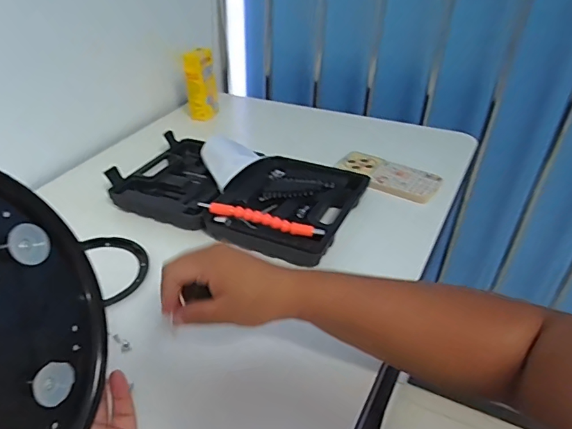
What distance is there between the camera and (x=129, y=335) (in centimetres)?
46.9

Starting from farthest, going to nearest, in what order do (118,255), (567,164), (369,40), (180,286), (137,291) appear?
(567,164) → (369,40) → (118,255) → (137,291) → (180,286)

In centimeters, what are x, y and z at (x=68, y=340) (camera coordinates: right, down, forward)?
(-14.7, 8.5, 28.8)

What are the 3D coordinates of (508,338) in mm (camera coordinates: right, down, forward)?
(176, 100, 382)

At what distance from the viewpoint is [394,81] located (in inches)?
44.92

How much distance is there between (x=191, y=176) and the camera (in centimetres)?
75.2

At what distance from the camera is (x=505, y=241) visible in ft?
4.749

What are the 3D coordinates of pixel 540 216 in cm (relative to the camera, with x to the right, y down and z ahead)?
(70.7, 1.2, 138.1)

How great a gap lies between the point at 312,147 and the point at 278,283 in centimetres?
85.1

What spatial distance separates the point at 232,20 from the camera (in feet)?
4.028

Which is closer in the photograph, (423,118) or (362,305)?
(362,305)

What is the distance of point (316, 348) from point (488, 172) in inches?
42.57

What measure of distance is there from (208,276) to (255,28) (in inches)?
38.64

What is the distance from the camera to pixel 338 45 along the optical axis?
1117 mm

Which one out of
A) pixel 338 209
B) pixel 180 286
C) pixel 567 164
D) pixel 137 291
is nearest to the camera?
pixel 180 286

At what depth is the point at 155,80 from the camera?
124.6 cm

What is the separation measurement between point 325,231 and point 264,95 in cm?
69.1

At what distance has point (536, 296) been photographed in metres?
1.447

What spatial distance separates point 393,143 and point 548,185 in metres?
0.569

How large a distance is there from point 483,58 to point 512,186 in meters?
0.394

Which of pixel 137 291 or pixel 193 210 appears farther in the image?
pixel 193 210

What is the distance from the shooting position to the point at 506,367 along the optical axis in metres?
0.385

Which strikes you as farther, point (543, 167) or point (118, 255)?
point (543, 167)
